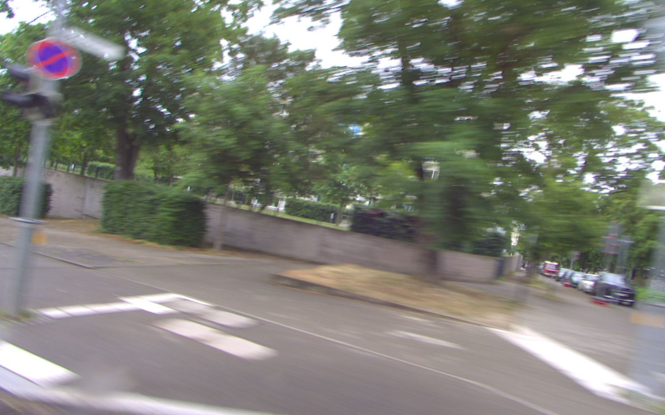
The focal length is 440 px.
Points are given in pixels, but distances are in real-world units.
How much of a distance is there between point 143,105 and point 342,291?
1304cm

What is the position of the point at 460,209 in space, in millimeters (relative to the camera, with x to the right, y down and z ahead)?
(2860, 52, 9626)

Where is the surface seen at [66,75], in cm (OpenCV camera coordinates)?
(-304, -145, 534)

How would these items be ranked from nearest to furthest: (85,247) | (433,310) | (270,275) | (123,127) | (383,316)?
(383,316), (433,310), (270,275), (85,247), (123,127)

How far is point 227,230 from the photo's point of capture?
682 inches

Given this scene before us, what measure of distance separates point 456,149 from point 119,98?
12866 millimetres

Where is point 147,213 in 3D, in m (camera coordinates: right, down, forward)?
(-6.08, 0.22, 14.86)

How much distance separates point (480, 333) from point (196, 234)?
10.2 m

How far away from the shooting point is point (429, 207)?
31.9ft

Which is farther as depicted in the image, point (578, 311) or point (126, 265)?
point (578, 311)

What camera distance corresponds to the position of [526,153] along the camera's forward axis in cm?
964

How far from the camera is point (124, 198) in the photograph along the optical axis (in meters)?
15.6

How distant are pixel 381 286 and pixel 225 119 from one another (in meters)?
6.77

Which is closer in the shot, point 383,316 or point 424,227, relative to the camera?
point 383,316

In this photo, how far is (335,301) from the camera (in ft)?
27.3

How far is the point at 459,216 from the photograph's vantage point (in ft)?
31.3

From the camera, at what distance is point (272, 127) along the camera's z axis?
13905 millimetres

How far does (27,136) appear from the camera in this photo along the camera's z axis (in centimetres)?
1998

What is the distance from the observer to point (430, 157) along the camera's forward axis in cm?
823

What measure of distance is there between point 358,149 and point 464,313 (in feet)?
17.7

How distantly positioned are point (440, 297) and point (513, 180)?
2.78 meters

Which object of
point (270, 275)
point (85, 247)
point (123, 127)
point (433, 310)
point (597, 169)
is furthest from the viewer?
point (597, 169)

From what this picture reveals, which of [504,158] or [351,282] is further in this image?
[351,282]
